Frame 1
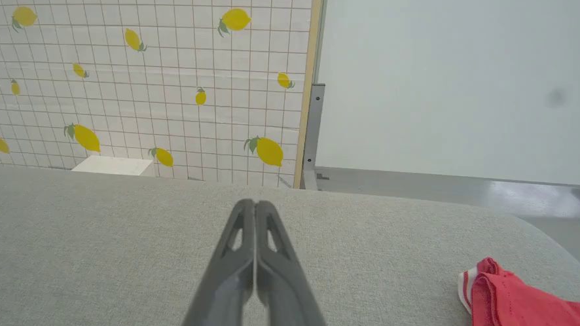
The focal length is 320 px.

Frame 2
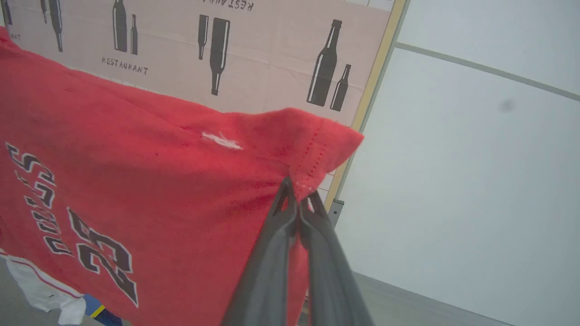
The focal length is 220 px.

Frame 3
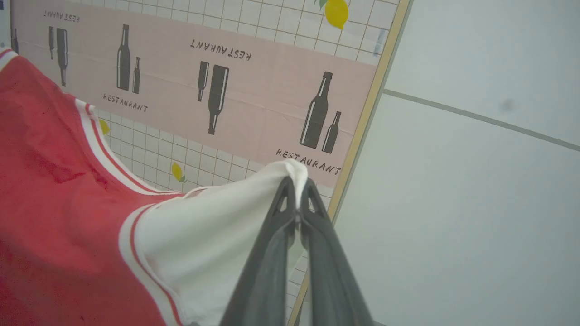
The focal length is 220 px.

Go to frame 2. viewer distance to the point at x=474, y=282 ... 82 centimetres
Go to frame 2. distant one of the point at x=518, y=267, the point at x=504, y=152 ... the point at x=518, y=267
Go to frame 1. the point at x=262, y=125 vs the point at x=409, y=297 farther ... the point at x=262, y=125
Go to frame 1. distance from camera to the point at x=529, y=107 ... 112 centimetres
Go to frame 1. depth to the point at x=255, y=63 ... 88 centimetres
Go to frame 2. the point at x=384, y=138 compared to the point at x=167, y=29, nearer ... the point at x=167, y=29
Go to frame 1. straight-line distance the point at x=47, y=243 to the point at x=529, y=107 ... 132 centimetres
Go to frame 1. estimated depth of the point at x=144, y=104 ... 93 centimetres
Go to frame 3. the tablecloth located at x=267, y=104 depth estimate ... 58 centimetres
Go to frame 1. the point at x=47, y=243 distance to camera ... 31 centimetres
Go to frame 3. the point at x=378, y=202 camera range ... 73 centimetres
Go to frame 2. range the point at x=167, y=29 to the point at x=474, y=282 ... 132 centimetres
